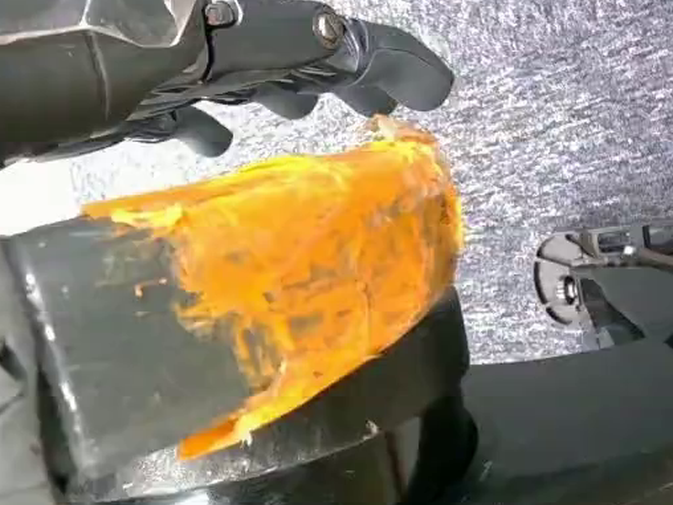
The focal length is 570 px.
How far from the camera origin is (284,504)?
90 mm

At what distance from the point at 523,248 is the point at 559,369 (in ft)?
1.67

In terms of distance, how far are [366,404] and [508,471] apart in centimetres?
3.8

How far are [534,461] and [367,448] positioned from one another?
4.0cm

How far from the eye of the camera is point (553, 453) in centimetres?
11.8

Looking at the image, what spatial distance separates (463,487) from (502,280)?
60.4 cm

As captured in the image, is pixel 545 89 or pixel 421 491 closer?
pixel 421 491

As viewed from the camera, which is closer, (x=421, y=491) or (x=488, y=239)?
(x=421, y=491)

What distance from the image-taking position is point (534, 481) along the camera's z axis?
107 mm

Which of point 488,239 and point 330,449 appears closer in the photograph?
point 330,449

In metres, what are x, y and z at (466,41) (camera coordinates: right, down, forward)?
(0.148, -0.241, 0.666)

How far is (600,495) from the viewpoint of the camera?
0.350 ft

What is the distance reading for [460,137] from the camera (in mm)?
688

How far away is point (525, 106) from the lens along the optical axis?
63.9 cm

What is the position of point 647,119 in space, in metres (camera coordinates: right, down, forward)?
(0.301, -0.129, 0.572)

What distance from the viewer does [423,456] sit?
0.10 metres

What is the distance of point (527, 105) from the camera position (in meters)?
0.64

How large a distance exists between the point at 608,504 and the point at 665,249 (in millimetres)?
527

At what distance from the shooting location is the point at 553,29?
610 mm

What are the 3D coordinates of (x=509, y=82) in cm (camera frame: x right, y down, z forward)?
(19.0, -18.7, 64.5)

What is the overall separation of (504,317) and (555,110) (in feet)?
0.80
